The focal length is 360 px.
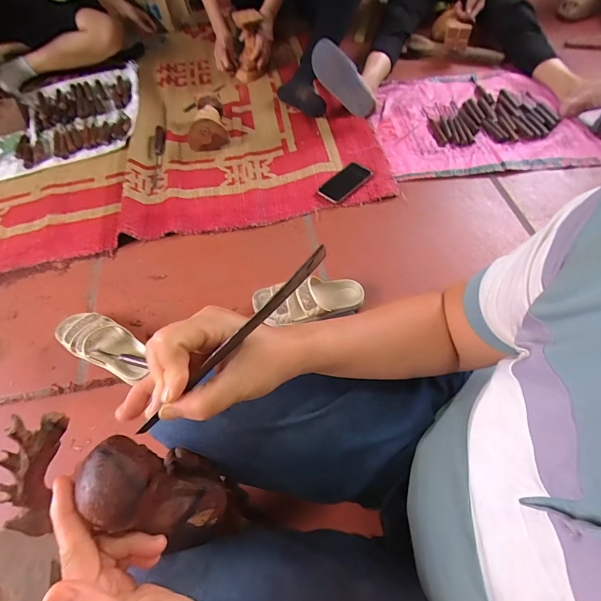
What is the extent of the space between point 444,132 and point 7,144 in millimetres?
1256

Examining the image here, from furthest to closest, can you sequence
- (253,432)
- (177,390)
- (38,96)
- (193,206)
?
1. (38,96)
2. (193,206)
3. (253,432)
4. (177,390)

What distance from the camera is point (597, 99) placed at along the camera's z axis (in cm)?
98.3

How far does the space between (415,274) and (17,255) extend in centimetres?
91.9

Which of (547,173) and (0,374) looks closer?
(0,374)

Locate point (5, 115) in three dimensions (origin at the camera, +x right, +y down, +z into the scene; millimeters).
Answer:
(-884, -555, 1082)

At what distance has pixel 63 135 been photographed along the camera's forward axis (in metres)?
1.037

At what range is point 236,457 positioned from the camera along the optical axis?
329mm

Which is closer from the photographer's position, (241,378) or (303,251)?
(241,378)

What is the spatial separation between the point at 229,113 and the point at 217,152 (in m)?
0.181

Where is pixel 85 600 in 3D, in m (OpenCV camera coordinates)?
(-0.115, 0.160, 0.192)

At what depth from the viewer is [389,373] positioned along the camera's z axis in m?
0.359

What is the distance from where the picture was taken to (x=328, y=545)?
0.346 metres

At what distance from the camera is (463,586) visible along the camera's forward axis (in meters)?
0.287

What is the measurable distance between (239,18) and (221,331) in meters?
1.268

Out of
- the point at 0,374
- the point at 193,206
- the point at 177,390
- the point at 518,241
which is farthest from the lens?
the point at 193,206

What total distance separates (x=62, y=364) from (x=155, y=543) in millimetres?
581

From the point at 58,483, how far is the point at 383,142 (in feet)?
3.493

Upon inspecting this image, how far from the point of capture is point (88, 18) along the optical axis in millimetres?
1109

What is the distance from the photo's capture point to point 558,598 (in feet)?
0.640

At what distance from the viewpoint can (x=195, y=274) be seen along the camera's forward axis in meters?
0.821

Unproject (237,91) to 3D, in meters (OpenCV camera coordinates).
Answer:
(-0.206, -0.686, 1.183)

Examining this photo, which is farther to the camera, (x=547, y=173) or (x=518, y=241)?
(x=547, y=173)
